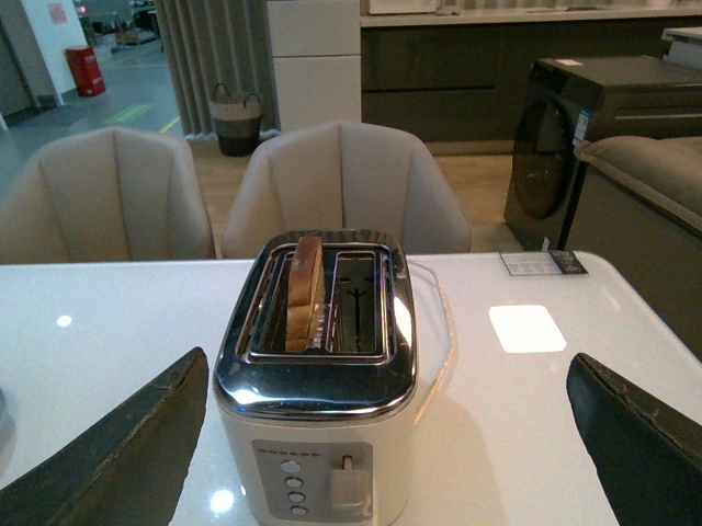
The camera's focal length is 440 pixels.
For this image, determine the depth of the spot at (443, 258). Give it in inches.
31.0
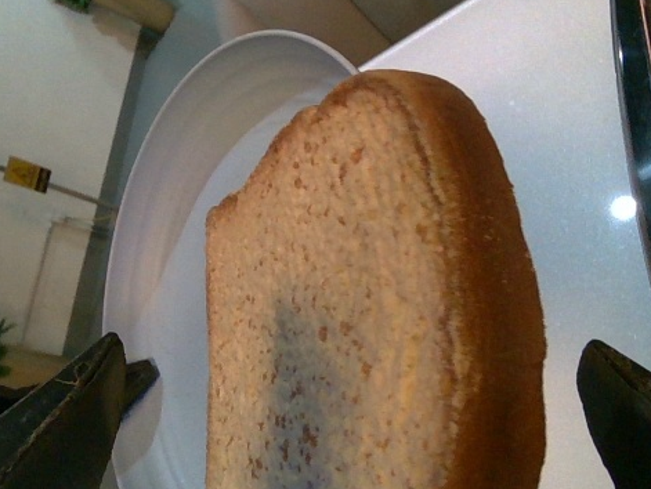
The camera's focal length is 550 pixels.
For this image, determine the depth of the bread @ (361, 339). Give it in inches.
4.1
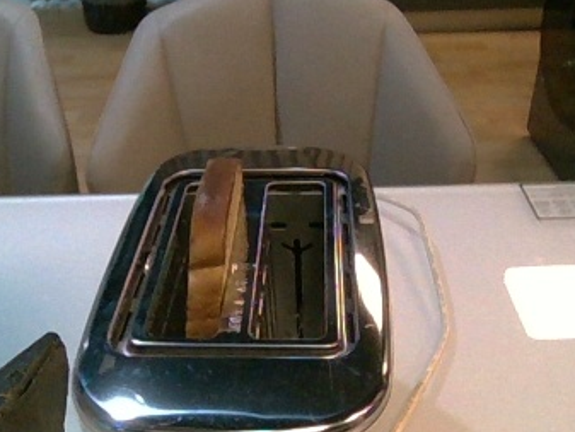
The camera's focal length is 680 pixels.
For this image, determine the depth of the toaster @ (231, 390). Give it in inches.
11.7
